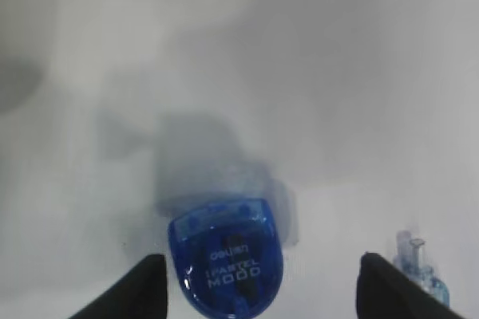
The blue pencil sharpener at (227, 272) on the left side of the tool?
Yes
